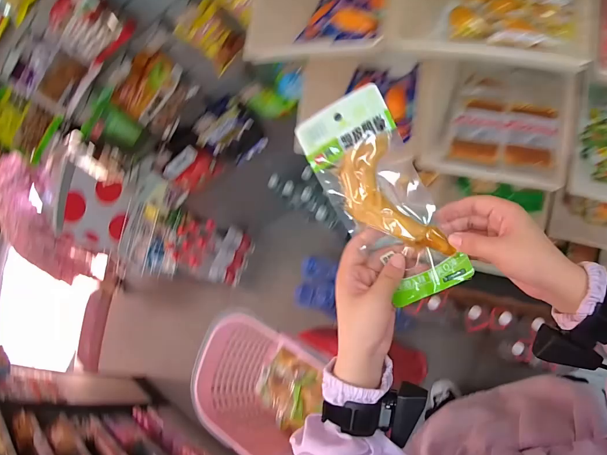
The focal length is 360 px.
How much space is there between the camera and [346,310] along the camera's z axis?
31.6cm

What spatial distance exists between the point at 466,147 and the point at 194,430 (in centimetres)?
170.6

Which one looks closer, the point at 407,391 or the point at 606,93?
the point at 407,391

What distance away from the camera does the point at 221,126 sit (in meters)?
1.079

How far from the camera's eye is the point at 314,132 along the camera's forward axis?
0.334 metres

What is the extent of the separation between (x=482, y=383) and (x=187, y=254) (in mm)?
1331

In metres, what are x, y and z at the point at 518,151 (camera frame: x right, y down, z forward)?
(0.319, -0.124, 0.466)

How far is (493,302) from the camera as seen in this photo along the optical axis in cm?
96.5

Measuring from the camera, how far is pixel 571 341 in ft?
0.779

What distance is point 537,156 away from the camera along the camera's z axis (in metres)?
0.451

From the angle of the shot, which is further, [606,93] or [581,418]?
[606,93]

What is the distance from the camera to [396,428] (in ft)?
1.014

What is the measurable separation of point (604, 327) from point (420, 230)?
187 mm

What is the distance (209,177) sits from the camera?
1254mm

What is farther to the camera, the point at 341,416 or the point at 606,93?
the point at 606,93

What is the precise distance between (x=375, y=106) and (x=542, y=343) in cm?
26.5

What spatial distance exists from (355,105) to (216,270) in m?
1.429

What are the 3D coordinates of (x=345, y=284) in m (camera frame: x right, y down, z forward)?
(0.038, 0.052, 0.323)

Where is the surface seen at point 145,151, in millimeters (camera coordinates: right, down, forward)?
(-557, -254, 1123)

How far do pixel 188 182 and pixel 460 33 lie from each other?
1.058m

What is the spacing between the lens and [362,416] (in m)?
0.297
